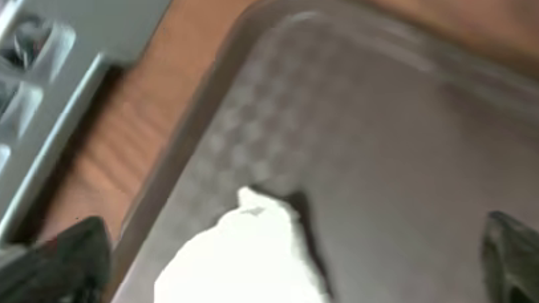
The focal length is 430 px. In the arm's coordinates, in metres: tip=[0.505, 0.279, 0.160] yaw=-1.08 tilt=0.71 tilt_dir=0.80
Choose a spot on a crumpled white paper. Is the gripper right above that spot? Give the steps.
Crumpled white paper: pixel (238, 277)
Going straight down, the gripper lands at: (360, 222)
Gap right in the picture ≈ -0.067 m
Gap up in the picture ≈ -0.031 m
Picture right, in the arm's axes = (cos(yaw), sin(yaw)) = (cos(-1.08), sin(-1.08)) = (0.471, -0.882)
Picture up, in the arm's axes = (-sin(yaw), cos(yaw)) = (0.882, 0.471)
Move = gap right * picture right + gap up * picture up = -0.067 * (0.471, -0.882) + (-0.031) * (0.882, 0.471) = (-0.059, 0.044) m
Goal = tip + move = (0.505, 0.279) + (-0.059, 0.044) = (0.446, 0.323) m
Length of the move = sqrt((-0.059)^2 + 0.044^2) = 0.074 m
Lined up (within 0.02 m)? 0.074 >= 0.02, so no
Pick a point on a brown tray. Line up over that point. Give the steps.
Brown tray: pixel (465, 150)
Going straight down, the gripper lands at: (360, 222)
Gap right in the picture ≈ 0.060 m
Gap up in the picture ≈ 0.040 m
Picture right, in the arm's axes = (cos(yaw), sin(yaw)) = (cos(-1.08), sin(-1.08)) = (0.471, -0.882)
Picture up, in the arm's axes = (-sin(yaw), cos(yaw)) = (0.882, 0.471)
Move = gap right * picture right + gap up * picture up = 0.060 * (0.471, -0.882) + 0.040 * (0.882, 0.471) = (0.064, -0.034) m
Goal = tip + move = (0.505, 0.279) + (0.064, -0.034) = (0.569, 0.245) m
Length of the move = sqrt(0.064^2 + (-0.034)^2) = 0.072 m
Lined up before moving (within 0.02 m)? 0.072 >= 0.02, so no
